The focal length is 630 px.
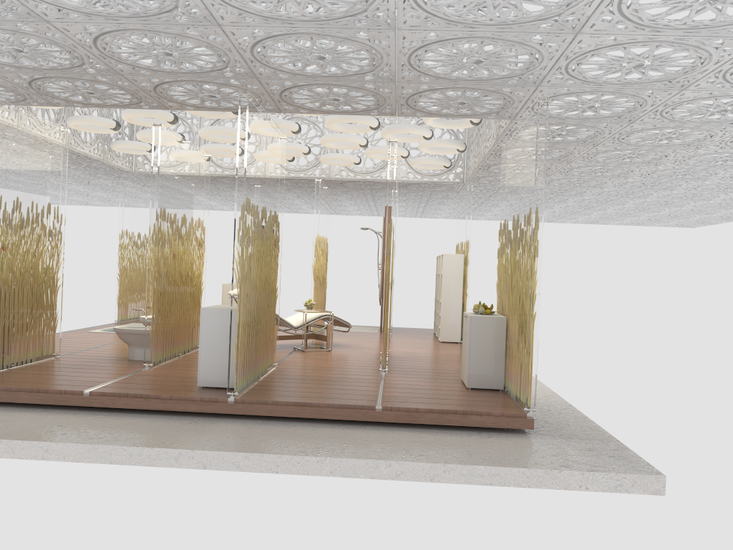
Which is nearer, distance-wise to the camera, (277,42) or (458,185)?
(277,42)

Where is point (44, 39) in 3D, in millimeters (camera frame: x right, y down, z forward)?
(-2467, -1804, 4856)

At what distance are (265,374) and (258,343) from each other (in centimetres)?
57

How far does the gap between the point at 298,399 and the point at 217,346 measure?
922 mm

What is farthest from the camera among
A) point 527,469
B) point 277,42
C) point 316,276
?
point 316,276

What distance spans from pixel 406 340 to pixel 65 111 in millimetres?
6343

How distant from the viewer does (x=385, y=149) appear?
994cm

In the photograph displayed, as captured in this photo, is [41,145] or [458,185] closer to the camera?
[41,145]

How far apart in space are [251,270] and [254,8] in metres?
2.35

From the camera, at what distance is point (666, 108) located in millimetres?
6070

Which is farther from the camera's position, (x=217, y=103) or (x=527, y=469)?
(x=217, y=103)

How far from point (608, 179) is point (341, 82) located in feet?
20.9

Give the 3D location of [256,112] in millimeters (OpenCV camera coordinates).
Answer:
(-983, -1450, 5677)

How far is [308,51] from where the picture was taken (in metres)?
4.89

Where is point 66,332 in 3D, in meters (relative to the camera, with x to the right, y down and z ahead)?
(-4.60, 0.88, 9.75)

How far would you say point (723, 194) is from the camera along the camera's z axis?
37.9 feet

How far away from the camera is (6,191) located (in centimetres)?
616

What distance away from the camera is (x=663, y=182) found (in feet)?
34.3

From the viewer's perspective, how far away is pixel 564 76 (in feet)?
17.2

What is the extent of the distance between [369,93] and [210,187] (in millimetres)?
8419

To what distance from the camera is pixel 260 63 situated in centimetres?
522

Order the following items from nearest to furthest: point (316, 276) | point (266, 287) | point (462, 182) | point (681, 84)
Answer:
point (681, 84) < point (266, 287) < point (316, 276) < point (462, 182)

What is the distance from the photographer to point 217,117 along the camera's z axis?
318 inches
